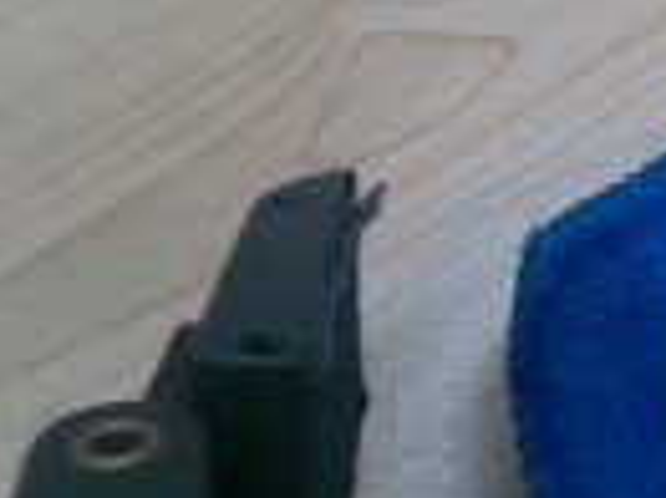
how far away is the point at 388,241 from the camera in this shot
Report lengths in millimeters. Depth: 131mm.
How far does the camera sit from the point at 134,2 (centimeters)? The point at 134,2 sits about 14.5cm away.
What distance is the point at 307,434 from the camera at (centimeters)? Approximately 7.3cm.
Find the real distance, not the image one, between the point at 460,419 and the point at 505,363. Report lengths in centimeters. roughly 0.8cm
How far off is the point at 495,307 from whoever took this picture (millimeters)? It's roughly 126mm from the lens.
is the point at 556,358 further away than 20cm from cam Nope
